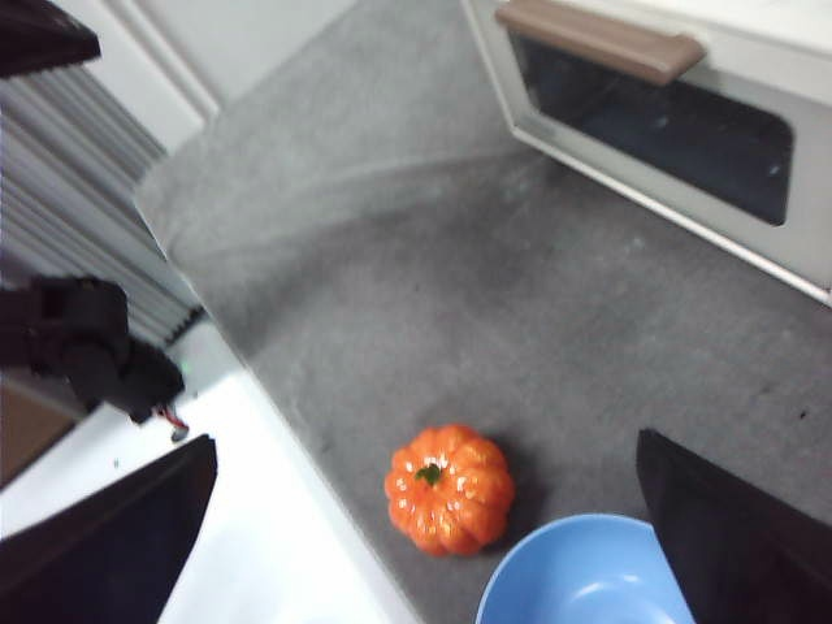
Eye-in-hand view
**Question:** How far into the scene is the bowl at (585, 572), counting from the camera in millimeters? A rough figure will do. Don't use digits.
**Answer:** three hundred thirty-eight millimetres

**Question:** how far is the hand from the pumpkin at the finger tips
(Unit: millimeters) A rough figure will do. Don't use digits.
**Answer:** two hundred forty-eight millimetres

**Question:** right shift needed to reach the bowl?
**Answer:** yes

